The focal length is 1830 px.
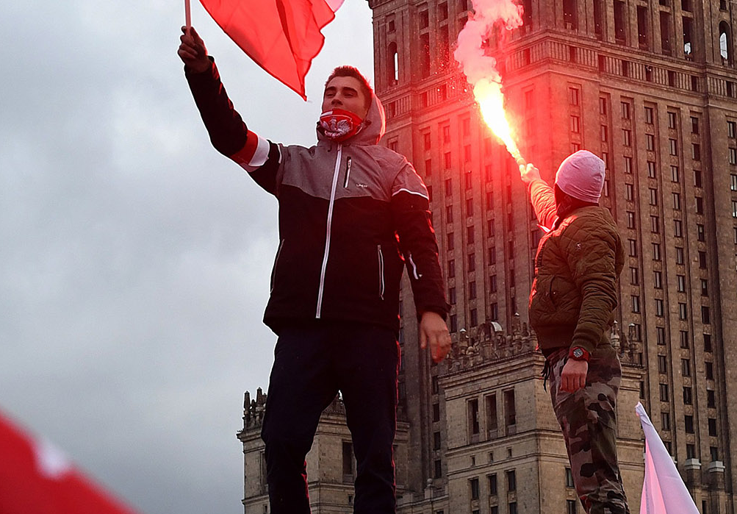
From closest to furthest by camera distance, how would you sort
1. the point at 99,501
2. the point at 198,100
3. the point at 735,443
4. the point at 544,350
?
1. the point at 99,501
2. the point at 198,100
3. the point at 544,350
4. the point at 735,443

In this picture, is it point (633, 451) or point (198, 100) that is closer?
point (198, 100)

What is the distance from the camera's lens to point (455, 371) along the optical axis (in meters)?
70.0

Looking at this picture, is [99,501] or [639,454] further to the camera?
[639,454]

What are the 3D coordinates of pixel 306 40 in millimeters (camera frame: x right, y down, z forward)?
(-279, -980, 8285)

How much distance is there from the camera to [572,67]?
260 ft

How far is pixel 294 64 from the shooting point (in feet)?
26.8

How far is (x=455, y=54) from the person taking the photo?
75.4 metres

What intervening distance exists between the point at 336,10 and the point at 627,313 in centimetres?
7131

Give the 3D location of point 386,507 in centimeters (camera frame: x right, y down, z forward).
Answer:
(7, 103, 762)

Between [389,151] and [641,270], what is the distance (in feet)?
239

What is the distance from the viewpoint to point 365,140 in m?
7.86

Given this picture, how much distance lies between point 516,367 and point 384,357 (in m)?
60.5

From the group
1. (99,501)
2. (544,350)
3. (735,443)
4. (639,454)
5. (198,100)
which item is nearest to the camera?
(99,501)

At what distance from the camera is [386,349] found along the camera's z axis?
7.58 metres

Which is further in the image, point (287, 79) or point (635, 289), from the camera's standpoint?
point (635, 289)

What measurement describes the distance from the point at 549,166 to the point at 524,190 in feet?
5.57

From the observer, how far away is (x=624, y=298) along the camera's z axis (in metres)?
77.8

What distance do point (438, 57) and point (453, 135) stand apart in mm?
3845

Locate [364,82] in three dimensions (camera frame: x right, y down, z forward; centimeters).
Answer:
(-1, -74, 779)

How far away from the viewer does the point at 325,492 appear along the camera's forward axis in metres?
68.1

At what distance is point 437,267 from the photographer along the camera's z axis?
791 cm

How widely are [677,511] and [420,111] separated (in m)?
74.9
